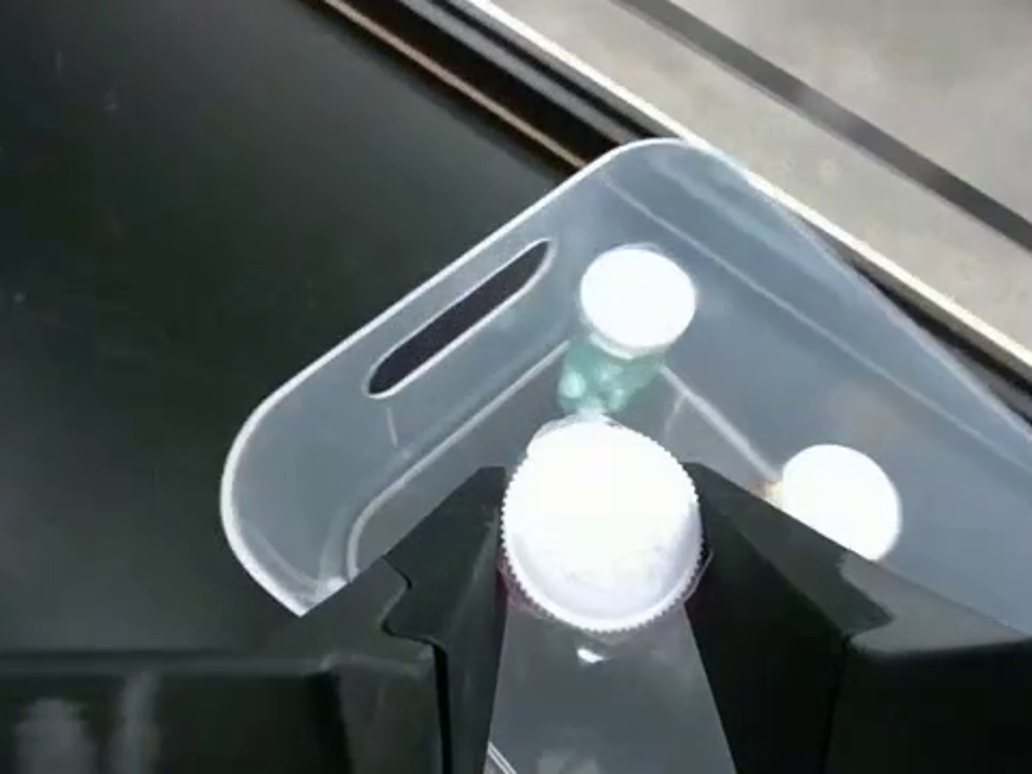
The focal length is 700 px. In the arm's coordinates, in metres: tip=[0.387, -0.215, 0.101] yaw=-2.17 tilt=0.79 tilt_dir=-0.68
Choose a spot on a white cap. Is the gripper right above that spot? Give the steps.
White cap: pixel (600, 506)
Spot straight below the gripper: (606, 500)
Offset right in the image ≈ -0.005 m
Offset up in the image ≈ -0.007 m
Image right, in the arm's axes = (cos(yaw), sin(yaw)) = (cos(-2.17), sin(-2.17)) = (-0.564, -0.826)
Image up, in the arm's axes = (-sin(yaw), cos(yaw)) = (0.826, -0.564)
Move = offset right × image right + offset up × image up = -0.005 × (-0.564, -0.826) + (-0.007) × (0.826, -0.564) = (-0.003, 0.008) m
Goal = tip + move = (0.387, -0.215) + (-0.003, 0.008) = (0.384, -0.207) m
Distance to move = √((-0.003)² + 0.008²) = 0.009 m
Lined up (within 0.02 m)? 0.009 < 0.02, so yes
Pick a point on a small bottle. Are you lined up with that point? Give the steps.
Small bottle: pixel (635, 282)
Spot straight below the gripper: (606, 500)
Offset right in the image ≈ 0.015 m
Offset up in the image ≈ 0.063 m
Image right, in the arm's axes = (cos(yaw), sin(yaw)) = (cos(-2.17), sin(-2.17)) = (-0.564, -0.826)
Image up, in the arm's axes = (-sin(yaw), cos(yaw)) = (0.826, -0.564)
Move = offset right × image right + offset up × image up = 0.015 × (-0.564, -0.826) + 0.063 × (0.826, -0.564) = (0.044, -0.048) m
Goal = tip + move = (0.387, -0.215) + (0.044, -0.048) = (0.431, -0.263) m
Distance to move = √(0.044² + (-0.048)²) = 0.065 m
Lined up (within 0.02 m)? 0.065 ≥ 0.02, so no
